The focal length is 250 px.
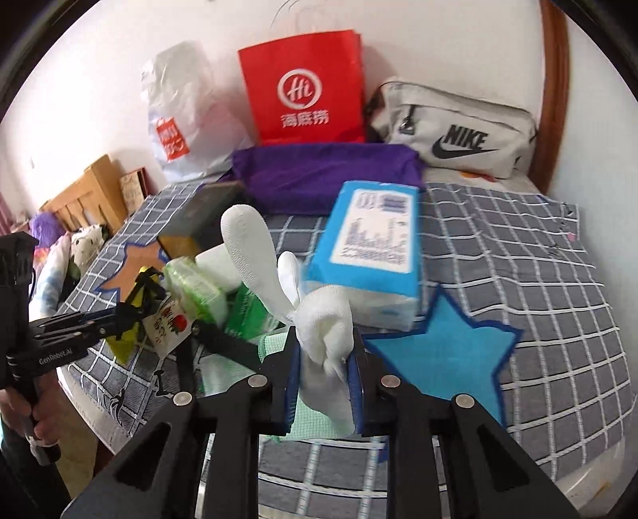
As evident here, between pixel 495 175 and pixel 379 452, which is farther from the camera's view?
pixel 495 175

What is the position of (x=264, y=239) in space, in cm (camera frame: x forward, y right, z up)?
(10.6, -2.6, 1.4)

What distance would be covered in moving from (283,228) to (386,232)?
15.9cm

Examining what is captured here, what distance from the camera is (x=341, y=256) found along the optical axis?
7.85 inches

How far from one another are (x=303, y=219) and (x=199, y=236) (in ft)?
0.47

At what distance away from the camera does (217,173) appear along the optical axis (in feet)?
1.61

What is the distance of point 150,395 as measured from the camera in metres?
0.18

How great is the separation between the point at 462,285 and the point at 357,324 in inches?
4.78

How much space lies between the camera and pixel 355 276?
7.30 inches

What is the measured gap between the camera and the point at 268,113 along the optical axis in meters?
0.42

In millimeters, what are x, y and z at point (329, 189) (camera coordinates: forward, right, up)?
(374, 8, 129)

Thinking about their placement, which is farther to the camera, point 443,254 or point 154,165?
point 154,165

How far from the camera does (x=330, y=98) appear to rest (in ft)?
1.25

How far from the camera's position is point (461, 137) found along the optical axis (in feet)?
1.17

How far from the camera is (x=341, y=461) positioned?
13.9 cm

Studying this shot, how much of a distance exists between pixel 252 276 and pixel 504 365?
21.5 cm

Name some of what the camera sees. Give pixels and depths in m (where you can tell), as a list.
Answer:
- grey Nike pouch (459,132): 0.354 m
- white glove (325,319)
- mint cloth (307,423): 0.131 m
- blue tissue pack (371,240): 0.208 m

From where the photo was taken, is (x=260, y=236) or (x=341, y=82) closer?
(x=260, y=236)
